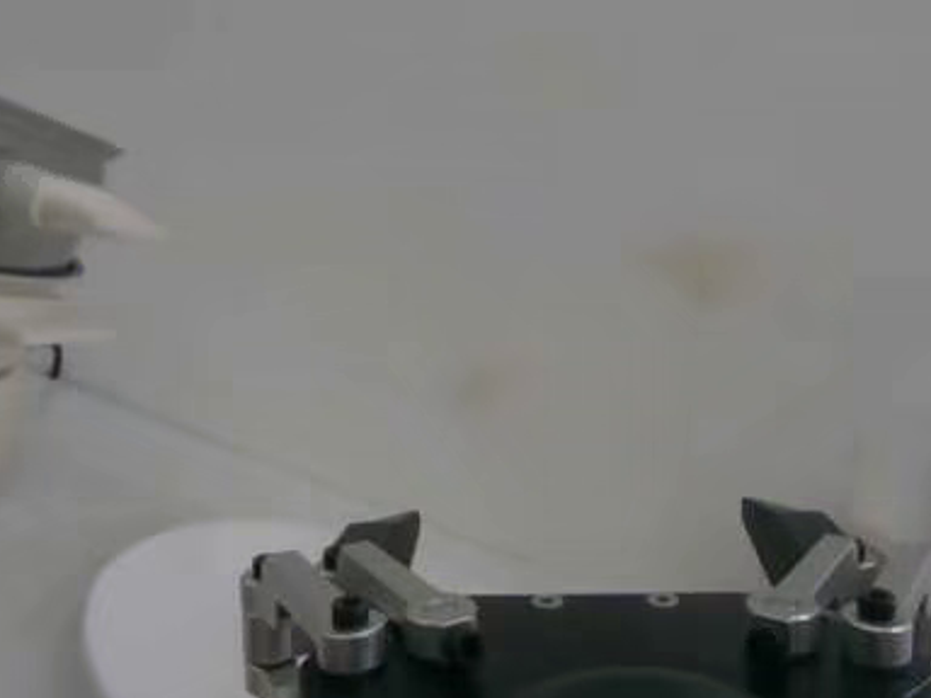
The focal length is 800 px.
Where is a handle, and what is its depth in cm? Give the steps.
Pixel: (66, 207)
Endpoints: (1, 186), (161, 237)
Apparent span = √((161 - 1)² + (237 - 186)²) = 168 px
True span ≈ 8.0 cm
Depth = focal length × true span / apparent span = 800 × 8.0 / 168 = 38.1 cm
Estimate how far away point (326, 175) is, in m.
0.724
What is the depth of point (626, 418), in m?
0.769
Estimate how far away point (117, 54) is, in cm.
70.3
